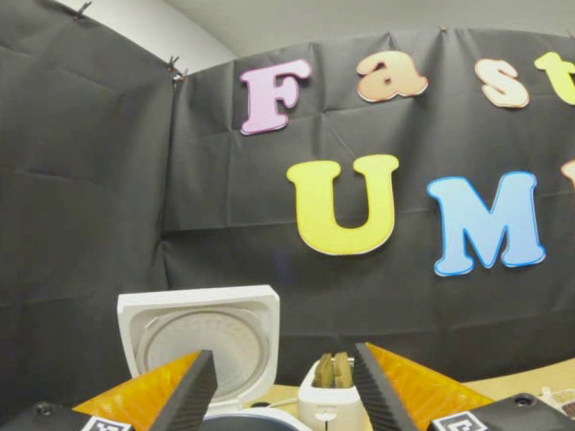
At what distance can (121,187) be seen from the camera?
935 mm

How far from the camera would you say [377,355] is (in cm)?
13.1

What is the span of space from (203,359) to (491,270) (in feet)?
2.69

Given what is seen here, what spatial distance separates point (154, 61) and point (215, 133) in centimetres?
53.0

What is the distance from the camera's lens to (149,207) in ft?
3.45

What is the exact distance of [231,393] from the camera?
433 mm

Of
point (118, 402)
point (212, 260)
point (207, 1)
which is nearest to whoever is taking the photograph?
point (118, 402)

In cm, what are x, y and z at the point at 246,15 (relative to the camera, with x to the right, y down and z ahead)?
(-35.3, -203.0, 215.2)

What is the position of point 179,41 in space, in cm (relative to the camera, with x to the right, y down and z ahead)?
(-88.0, -163.8, 201.7)

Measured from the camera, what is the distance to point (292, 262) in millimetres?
887

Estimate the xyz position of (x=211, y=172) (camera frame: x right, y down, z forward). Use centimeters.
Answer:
(-27.2, -17.6, 105.1)

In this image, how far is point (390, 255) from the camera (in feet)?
2.62

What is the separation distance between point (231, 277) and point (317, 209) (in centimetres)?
36.8

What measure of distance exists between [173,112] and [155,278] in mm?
796

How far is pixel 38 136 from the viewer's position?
62.1 centimetres

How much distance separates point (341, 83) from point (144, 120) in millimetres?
760

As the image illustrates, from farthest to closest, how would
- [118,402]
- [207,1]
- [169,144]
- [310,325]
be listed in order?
[207,1] → [169,144] → [310,325] → [118,402]

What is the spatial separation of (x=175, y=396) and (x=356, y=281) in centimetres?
77.4

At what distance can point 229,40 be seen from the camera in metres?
2.51

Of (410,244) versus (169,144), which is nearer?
(410,244)

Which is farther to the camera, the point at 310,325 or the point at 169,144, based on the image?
the point at 169,144

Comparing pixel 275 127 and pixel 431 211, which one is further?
pixel 275 127

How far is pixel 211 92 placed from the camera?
113.4cm
